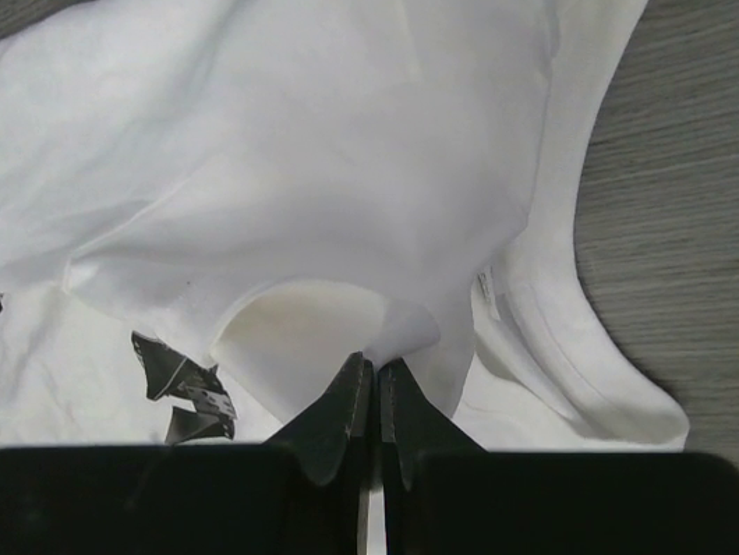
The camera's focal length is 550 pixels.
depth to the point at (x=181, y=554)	3.1 cm
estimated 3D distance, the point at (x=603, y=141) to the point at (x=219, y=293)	15.4 cm
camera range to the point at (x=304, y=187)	20.5 cm
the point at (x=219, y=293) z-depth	22.6 cm
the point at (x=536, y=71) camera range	16.6 cm
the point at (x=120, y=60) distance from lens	22.4 cm
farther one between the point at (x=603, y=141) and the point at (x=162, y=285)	the point at (x=162, y=285)
